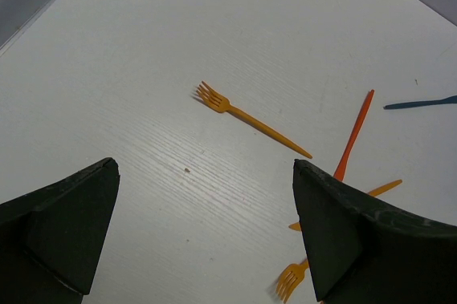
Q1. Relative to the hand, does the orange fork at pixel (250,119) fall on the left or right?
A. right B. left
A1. A

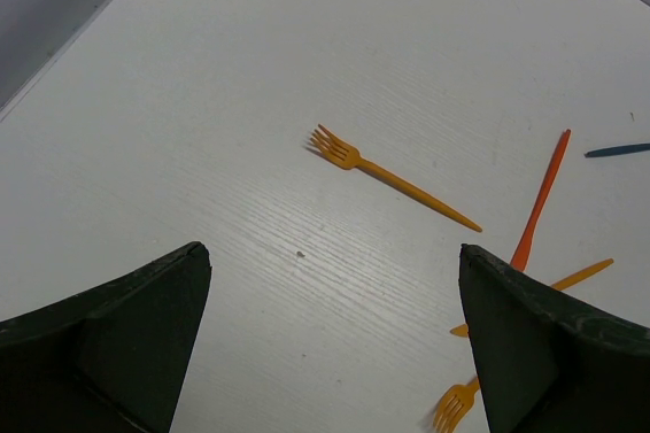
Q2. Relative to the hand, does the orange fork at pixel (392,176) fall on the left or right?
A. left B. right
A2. B

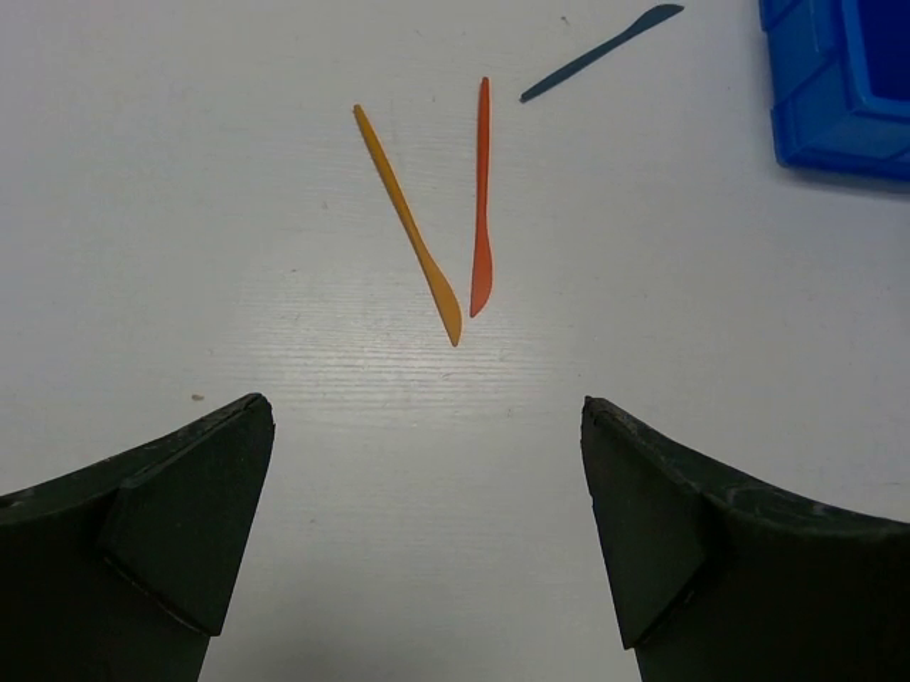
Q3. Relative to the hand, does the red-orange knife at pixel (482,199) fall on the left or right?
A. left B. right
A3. B

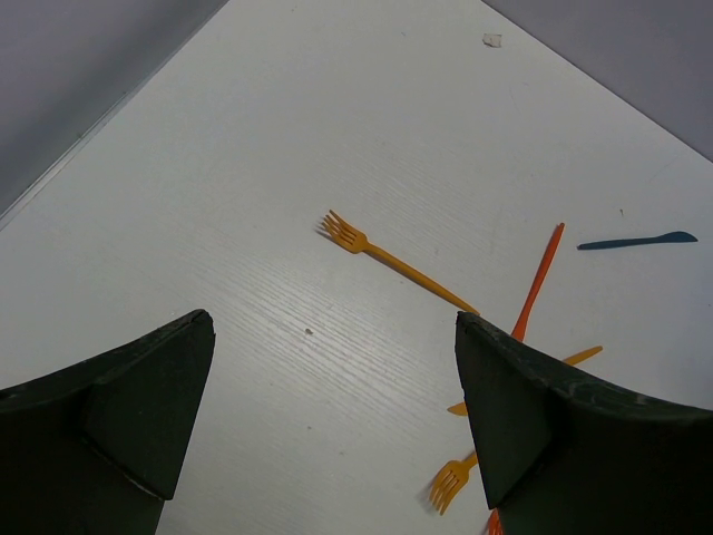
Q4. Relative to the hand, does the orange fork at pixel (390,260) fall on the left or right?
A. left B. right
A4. B

